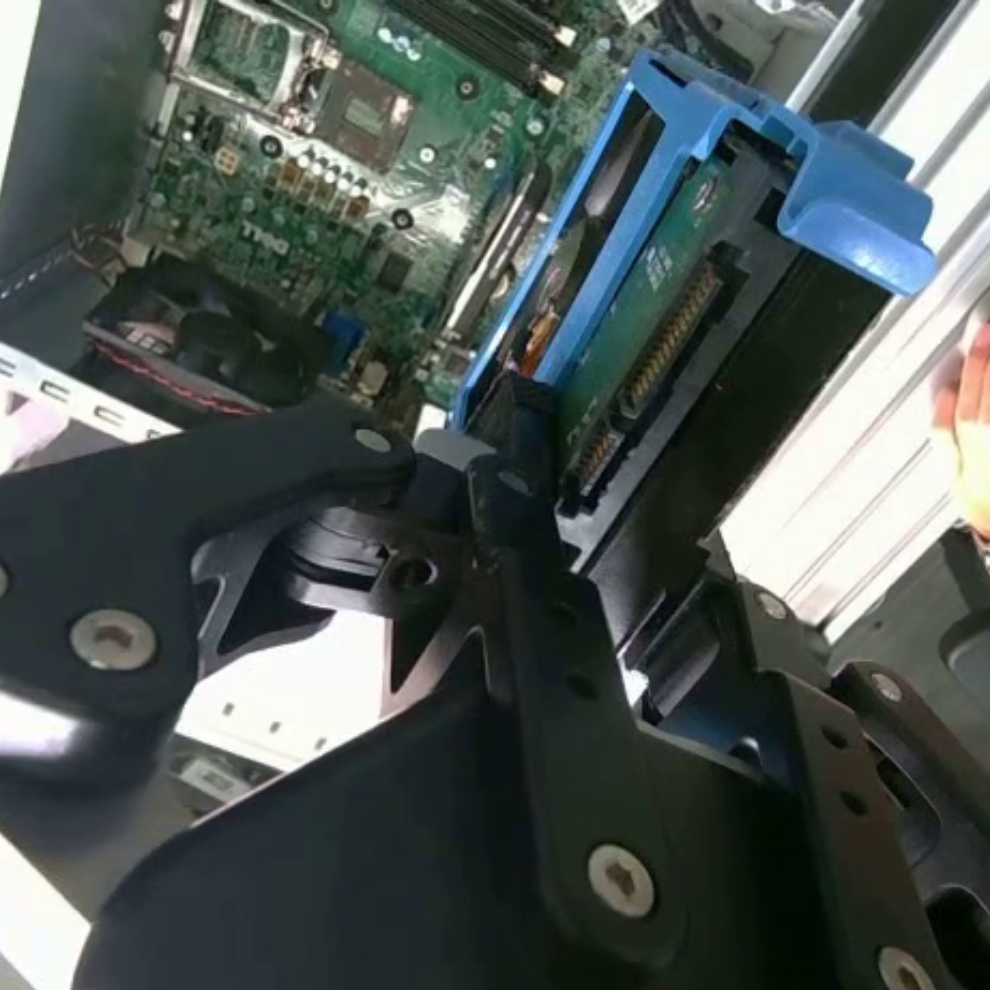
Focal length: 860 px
Quick check: width of the small square chip at (366, 112)?

approx. 4.1 cm

What distance separates the small square chip at (366, 112) from the camera?

approx. 42.7 cm

